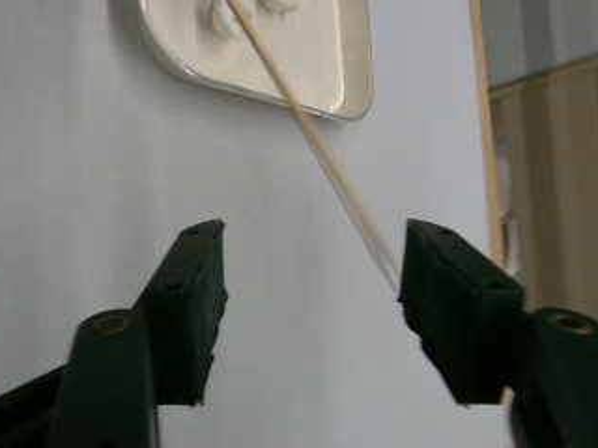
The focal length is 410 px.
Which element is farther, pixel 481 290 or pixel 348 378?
pixel 348 378

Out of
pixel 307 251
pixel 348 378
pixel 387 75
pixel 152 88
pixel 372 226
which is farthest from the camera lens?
pixel 387 75

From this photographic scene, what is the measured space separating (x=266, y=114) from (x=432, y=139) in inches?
7.54

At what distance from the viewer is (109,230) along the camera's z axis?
0.480ft

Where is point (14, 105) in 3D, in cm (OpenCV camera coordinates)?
(-9.2, -3.8, 12.6)

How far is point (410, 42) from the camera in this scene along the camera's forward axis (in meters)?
0.330

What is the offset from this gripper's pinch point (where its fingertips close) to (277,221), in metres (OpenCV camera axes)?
(-0.015, -0.008, 0.098)

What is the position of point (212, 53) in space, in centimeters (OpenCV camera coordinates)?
(-4.0, -7.8, 18.2)

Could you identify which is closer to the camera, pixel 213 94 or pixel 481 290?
pixel 481 290

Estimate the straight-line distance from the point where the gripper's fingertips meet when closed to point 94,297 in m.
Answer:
0.084

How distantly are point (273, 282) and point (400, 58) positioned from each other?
21.3cm

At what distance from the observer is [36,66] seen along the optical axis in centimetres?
13.1

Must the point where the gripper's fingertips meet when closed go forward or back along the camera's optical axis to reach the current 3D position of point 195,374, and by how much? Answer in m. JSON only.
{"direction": "back", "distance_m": 0.041}

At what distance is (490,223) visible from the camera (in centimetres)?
44.8

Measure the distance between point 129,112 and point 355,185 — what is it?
0.151m

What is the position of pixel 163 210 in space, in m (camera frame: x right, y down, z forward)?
(-0.055, -0.006, 0.163)

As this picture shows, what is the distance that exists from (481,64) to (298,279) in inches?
15.22

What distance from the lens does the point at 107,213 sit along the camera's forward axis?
0.146 m

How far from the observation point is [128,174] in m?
0.153

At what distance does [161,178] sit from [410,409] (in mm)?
250

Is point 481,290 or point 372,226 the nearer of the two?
point 481,290

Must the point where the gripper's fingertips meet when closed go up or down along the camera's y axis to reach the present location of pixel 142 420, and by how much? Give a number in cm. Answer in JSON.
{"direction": "down", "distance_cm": 1.7}

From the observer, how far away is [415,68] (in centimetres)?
33.5

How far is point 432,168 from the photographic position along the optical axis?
346 mm

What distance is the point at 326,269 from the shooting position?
23.7 cm

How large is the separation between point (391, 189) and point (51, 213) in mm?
223

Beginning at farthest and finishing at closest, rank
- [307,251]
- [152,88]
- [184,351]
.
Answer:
[307,251] → [152,88] → [184,351]
